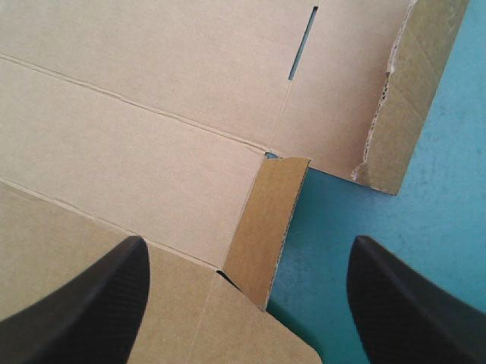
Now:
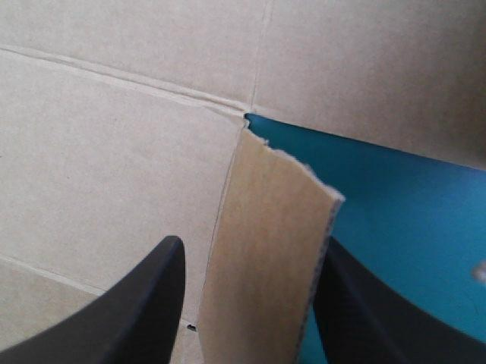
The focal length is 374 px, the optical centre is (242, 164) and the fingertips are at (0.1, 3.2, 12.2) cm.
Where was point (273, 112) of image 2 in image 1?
[280, 153]
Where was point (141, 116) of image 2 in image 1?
[210, 148]
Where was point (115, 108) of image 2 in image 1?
[196, 143]
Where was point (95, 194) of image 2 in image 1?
[174, 188]
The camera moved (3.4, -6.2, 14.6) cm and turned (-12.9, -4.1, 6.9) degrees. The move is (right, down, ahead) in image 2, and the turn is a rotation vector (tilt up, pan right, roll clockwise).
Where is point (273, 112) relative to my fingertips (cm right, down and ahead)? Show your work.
In image 1: (280, 153)
Lens distortion: small
Corrected for the turn = (280, 153) rotated by (12.9, 4.1, -6.9) degrees = (302, 60)
Parallax in y = 60 − 112 = -52 px
Pixels from centre = 60 − 164 = -104 px
Depth = (focal length × move down − pixels from centre × move ahead) / parallax = (374 × (-6.2) − (-104) × 14.6) / (-52) = (-2318.8 − (-1518.4)) / (-52) = -800.4 / (-52) = 15.4 cm
Right of the camera = (x − centre x) × depth / focal length = (273 − 242) × 15.4 / 374 = 1.3 cm
Down from the camera = (y − centre y) × depth / focal length = (112 − 164) × 15.4 / 374 = -2.1 cm
Offset = (right, down, depth) − fingertips = (1.3, -2.1, 15.4) − (0.1, 3.2, 12.2) = (1.2, -5.3, 3.2) cm
Between the fingers? no
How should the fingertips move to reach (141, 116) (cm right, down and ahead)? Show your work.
In image 1: (210, 148)
Lens distortion: small
Corrected for the turn = (210, 148) rotated by (12.9, 4.1, -6.9) degrees = (229, 64)
Parallax in x = 229 − 141 = 88 px
Pixels from centre = 229 − 242 = -13 px
Depth = (focal length × move right − pixels from centre × move ahead) / parallax = (374 × 3.4 − (-13) × 14.6) / 88 = (1271.6 − (-189.8)) / 88 = 1461.4 / 88 = 16.6 cm
Right of the camera = (x − centre x) × depth / focal length = (141 − 242) × 16.6 / 374 = -4.5 cm
Down from the camera = (y − centre y) × depth / focal length = (116 − 164) × 16.6 / 374 = -2.1 cm
Offset = (right, down, depth) − fingertips = (-4.5, -2.1, 16.6) − (0.1, 3.2, 12.2) = (-4.6, -5.3, 4.4) cm
Between the fingers? no
